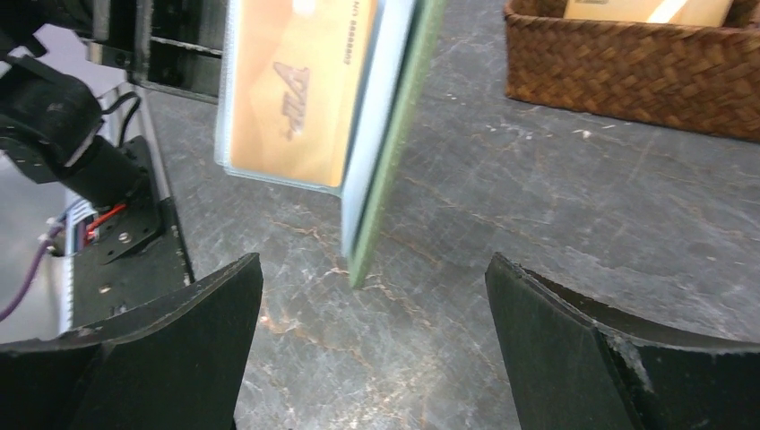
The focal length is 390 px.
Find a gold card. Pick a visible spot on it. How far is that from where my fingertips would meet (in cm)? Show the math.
Where the fingertips would meet: at (373, 259), depth ≈ 15.0 cm
Gold card: at (302, 38), depth ≈ 16.2 cm
Forward = object depth - fingertip depth = 16.2 - 15.0 = 1.2 cm
Right of the fingertips ≈ -3.0 cm
Down from the fingertips ≈ -9.2 cm
Total distance = sqrt(forward^2 + right^2 + down^2) = sqrt(1.2^2 + (-3.0)^2 + (-9.2)^2) = 9.8 cm
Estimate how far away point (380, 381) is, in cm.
24.2
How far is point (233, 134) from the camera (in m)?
0.177
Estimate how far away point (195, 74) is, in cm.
19.6
